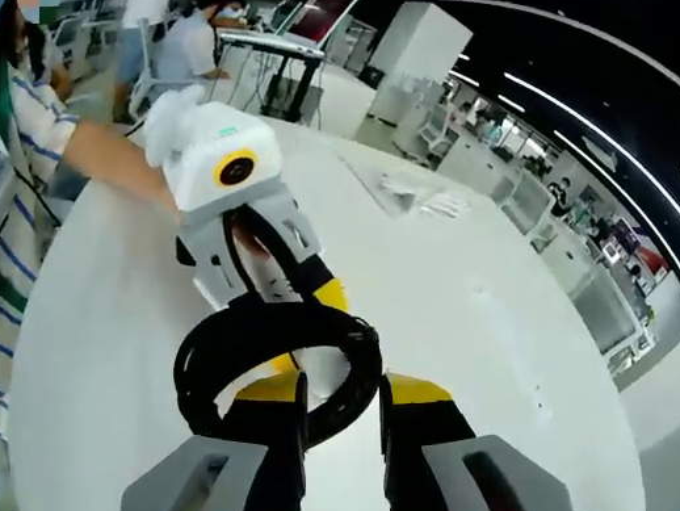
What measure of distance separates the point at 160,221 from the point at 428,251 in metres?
0.394

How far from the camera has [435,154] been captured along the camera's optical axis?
307.7 centimetres

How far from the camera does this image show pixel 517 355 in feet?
1.161

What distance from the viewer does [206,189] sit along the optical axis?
14.8cm

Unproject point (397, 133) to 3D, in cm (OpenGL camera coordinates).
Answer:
(79.7, 172.2, -359.9)

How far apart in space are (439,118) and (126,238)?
3549 millimetres

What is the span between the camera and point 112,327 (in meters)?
0.159

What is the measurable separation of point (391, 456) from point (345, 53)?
18.321 feet

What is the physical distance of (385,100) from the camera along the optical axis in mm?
3884

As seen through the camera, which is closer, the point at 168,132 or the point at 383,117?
the point at 168,132

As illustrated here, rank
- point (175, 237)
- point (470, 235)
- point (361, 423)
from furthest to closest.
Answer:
point (470, 235) > point (175, 237) > point (361, 423)

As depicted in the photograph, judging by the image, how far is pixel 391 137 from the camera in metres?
3.734

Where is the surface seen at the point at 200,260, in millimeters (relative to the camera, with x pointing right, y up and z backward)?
(-93, -3, -169)

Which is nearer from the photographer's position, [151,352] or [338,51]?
[151,352]

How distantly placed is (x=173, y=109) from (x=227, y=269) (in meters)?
0.111

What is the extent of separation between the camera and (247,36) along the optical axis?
47.9 cm

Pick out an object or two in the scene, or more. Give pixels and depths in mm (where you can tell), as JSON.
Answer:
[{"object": "large white desk", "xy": [479, 322], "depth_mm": 372}, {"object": "monitor", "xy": [328, 13]}, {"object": "white strip", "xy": [319, 364]}, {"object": "black cable coil", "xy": [206, 342]}]

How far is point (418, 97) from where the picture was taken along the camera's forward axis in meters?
3.403
